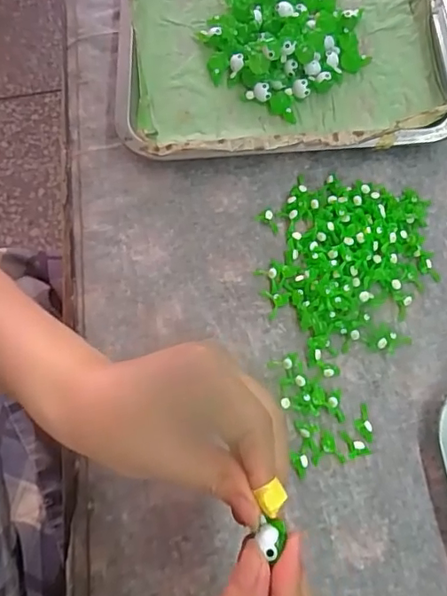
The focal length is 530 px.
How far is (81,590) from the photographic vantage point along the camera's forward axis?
35.3 centimetres

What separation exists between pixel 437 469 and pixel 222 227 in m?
0.21

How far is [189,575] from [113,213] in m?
0.23

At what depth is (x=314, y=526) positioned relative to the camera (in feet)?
1.11

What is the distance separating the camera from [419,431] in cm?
34.1

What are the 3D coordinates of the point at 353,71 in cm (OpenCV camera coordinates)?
(10.4, -18.3, 38.9)

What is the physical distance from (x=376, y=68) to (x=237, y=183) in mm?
149

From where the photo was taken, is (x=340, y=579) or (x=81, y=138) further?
(x=81, y=138)

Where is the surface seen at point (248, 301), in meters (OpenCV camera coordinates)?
(0.018, -0.001, 0.369)

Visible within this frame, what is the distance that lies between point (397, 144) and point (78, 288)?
248mm

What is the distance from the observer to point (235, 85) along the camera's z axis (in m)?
0.40

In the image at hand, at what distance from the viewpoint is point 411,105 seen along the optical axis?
1.230 ft

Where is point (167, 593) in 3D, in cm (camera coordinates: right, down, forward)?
(-2.8, 15.7, 34.0)

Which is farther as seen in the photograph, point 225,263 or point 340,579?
point 225,263

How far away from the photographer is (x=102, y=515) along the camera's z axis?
1.160 ft

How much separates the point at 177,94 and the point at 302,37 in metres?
0.11

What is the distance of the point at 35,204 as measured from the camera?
119.7 cm

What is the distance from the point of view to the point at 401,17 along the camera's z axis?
0.39 meters

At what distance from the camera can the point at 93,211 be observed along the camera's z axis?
15.34 inches

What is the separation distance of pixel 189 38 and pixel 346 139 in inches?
6.49
